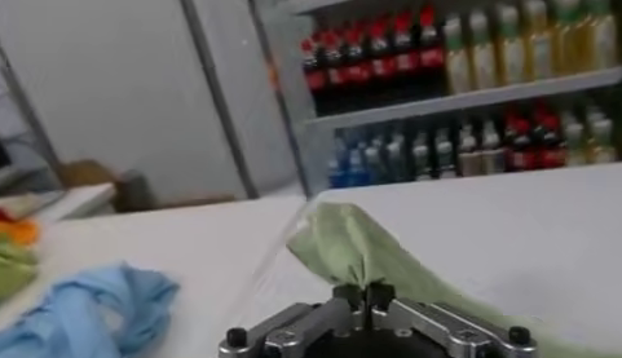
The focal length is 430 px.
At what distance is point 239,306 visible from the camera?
45.8 centimetres

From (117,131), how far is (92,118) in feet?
0.497

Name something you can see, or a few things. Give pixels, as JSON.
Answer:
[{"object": "green fabric", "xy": [357, 255]}]

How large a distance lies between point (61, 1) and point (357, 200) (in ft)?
7.082

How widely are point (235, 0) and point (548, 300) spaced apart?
6.142ft

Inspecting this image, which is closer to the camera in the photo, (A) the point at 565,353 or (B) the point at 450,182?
(A) the point at 565,353

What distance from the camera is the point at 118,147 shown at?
244.2 cm

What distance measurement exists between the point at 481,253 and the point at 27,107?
272.9 cm

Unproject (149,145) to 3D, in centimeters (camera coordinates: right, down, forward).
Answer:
(-87.3, -18.1, 237.6)

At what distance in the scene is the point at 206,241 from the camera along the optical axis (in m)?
0.624

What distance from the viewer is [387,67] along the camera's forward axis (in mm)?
1238

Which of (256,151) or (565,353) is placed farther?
(256,151)

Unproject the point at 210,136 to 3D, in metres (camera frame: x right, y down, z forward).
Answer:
(-0.516, -0.219, 2.245)

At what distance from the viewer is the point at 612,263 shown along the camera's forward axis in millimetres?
363

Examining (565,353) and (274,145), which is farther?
(274,145)

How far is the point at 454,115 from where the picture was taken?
4.747ft

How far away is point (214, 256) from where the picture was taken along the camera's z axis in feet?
1.884

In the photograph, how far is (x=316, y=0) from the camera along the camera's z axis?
1.232 meters
